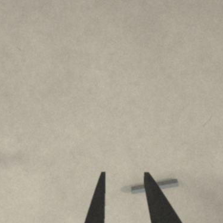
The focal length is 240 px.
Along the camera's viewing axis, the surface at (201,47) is 0.196 meters out.
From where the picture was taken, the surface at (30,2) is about 0.188 meters away.
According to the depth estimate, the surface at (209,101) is 0.207 meters from the camera.
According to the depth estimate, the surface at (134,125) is 0.212 meters from the camera.
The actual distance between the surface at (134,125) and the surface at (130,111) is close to 0.013 meters.
